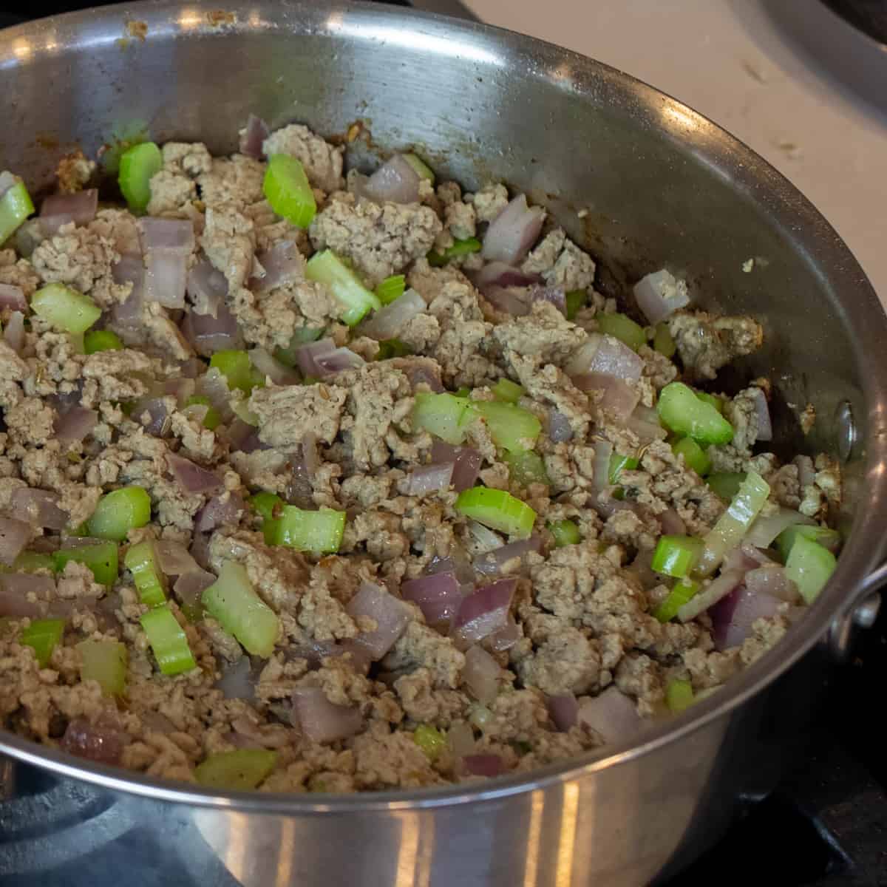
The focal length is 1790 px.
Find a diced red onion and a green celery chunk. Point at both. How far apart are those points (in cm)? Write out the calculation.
Diced red onion: pixel (382, 617), depth ~ 45.2 cm
Green celery chunk: pixel (732, 522), depth ~ 48.0 cm
Difference across the image ~ 9.6 cm
Depth difference = 48.0 - 45.2 = 2.8 cm
Straight-line distance = sqrt(difference across the image**2 + depth difference**2) = sqrt(9.6**2 + 2.8**2) = 10.0 cm
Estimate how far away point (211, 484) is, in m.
0.48
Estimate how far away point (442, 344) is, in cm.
52.0
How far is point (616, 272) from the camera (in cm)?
55.0
